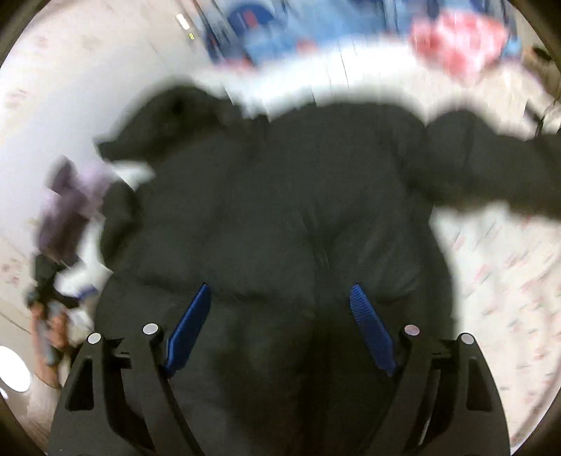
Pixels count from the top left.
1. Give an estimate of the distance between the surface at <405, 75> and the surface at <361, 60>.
approx. 188 mm
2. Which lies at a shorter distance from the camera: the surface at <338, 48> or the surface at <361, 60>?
the surface at <361, 60>
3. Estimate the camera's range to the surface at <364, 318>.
approx. 92 mm
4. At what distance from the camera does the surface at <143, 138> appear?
approx. 557 mm
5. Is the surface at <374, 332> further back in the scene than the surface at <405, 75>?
no
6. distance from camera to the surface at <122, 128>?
approx. 606 mm
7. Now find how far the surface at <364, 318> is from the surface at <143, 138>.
approx. 745 mm
